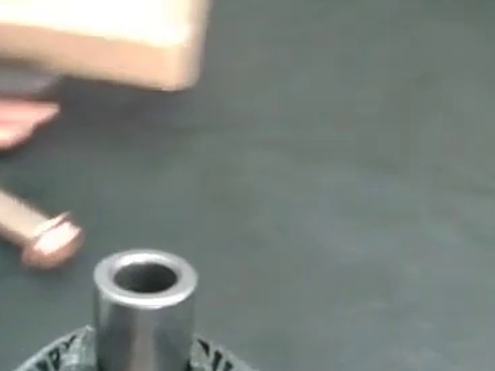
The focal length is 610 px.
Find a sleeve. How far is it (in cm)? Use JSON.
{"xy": [144, 331], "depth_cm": 10.8}
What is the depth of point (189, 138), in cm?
25.1
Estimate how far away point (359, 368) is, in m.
0.234
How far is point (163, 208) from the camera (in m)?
0.247
